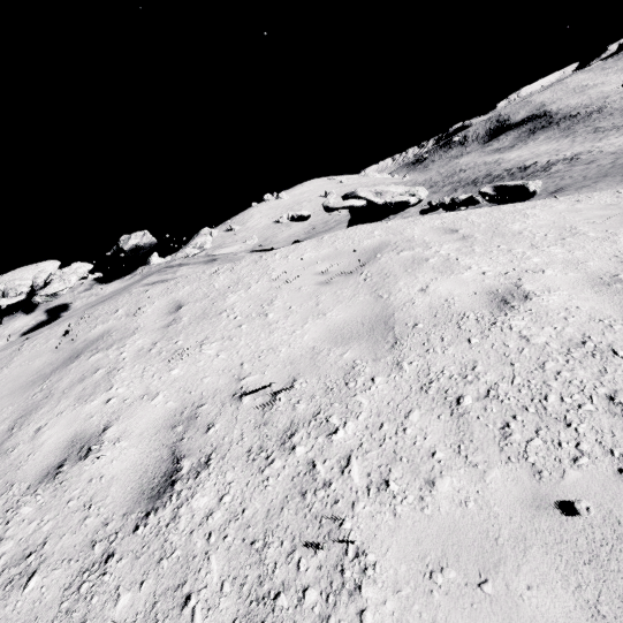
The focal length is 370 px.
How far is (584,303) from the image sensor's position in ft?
10.2

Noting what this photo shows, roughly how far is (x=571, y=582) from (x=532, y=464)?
1.77 feet

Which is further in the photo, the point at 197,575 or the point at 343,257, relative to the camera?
the point at 343,257

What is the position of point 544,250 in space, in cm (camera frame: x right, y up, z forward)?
(278, 73, 431)

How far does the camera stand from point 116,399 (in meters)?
3.86

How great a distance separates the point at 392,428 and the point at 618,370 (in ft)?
4.90

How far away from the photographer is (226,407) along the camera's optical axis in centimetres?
334

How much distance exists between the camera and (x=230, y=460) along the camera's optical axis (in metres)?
2.80

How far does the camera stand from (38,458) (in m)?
3.40

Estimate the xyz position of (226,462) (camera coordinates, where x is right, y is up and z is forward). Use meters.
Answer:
(-0.63, -1.12, 2.80)

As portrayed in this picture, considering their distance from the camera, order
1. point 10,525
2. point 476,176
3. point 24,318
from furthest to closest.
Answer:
1. point 476,176
2. point 24,318
3. point 10,525

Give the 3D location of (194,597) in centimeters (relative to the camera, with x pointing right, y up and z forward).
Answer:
(-63, -154, 206)

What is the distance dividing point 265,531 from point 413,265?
318 centimetres

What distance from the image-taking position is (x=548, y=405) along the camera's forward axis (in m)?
2.22

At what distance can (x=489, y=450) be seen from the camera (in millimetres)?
2125

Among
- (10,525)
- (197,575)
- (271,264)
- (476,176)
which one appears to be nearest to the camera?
(197,575)

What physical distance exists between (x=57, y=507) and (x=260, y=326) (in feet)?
7.75

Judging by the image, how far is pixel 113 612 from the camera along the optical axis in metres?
2.16

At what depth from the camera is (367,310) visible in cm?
387

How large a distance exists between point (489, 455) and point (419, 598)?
0.82 metres

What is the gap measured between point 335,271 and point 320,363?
1.93 meters

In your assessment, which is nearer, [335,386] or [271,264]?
[335,386]
